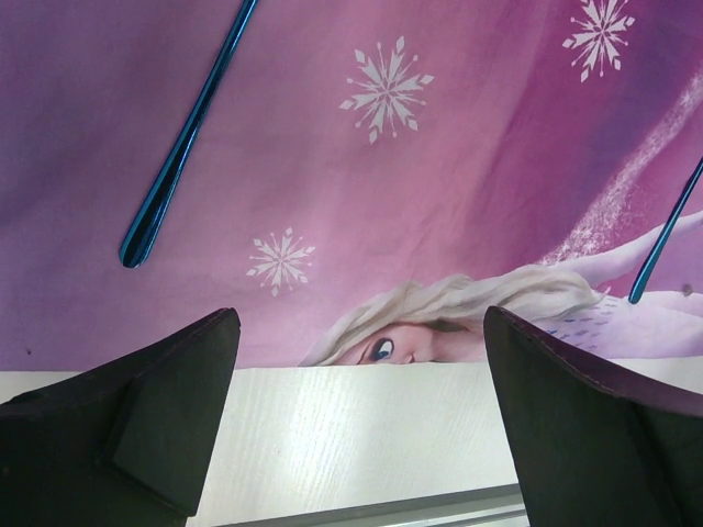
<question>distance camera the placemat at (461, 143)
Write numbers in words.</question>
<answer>twenty-one centimetres</answer>
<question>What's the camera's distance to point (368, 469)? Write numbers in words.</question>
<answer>thirty-two centimetres</answer>
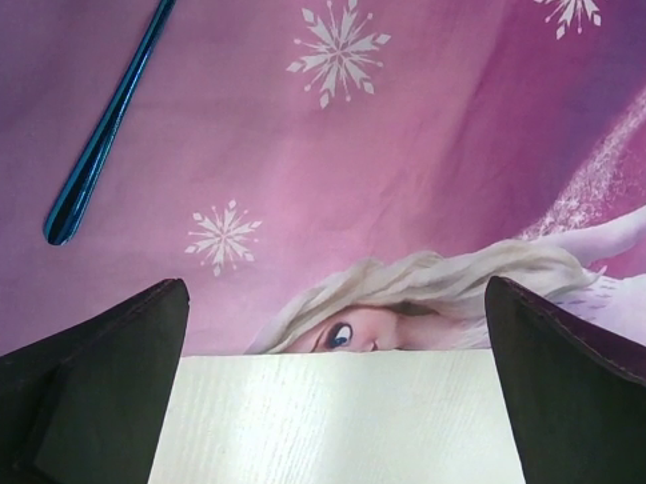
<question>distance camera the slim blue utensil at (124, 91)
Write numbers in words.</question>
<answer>nineteen centimetres</answer>
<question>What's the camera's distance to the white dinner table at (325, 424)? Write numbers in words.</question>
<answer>thirty-two centimetres</answer>
